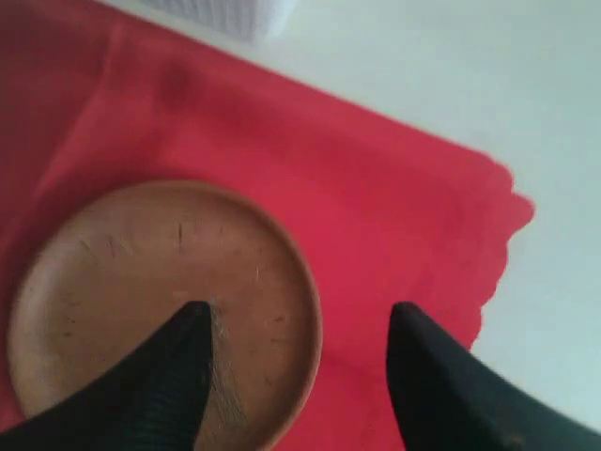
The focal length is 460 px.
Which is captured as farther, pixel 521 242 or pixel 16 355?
pixel 521 242

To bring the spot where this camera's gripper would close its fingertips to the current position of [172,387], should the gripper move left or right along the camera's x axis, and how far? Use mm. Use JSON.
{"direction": "left", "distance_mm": 25}

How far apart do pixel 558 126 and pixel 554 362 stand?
0.132 m

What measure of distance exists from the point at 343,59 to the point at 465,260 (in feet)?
0.438

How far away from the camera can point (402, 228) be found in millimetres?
247

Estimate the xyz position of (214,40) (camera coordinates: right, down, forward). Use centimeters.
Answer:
(-4.8, -9.6, 26.8)

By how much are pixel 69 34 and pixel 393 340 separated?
0.799 ft

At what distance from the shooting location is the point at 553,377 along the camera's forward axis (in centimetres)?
23.9

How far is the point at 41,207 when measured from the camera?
0.240 metres

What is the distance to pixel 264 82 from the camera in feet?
0.846

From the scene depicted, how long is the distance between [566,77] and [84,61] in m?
0.280

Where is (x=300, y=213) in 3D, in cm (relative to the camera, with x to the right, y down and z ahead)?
(0.1, 0.4, 25.0)

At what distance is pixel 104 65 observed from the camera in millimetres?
256

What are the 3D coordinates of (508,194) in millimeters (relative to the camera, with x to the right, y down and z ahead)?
(116, -7, 257)

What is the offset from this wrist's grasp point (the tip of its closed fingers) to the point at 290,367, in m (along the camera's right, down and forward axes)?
(-0.005, 0.047, 0.114)

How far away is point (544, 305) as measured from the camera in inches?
9.73

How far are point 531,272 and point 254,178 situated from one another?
158mm

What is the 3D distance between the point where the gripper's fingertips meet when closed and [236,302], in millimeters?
123

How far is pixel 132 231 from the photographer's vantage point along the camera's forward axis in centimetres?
23.5

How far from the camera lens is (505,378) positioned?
238 millimetres

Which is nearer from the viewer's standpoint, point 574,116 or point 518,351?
point 518,351

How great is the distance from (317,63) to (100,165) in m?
0.134

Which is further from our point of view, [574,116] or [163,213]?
[574,116]

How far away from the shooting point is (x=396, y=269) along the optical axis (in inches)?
9.57

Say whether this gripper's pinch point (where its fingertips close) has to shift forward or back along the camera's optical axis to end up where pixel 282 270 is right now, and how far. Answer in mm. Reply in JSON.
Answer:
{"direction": "forward", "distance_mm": 122}
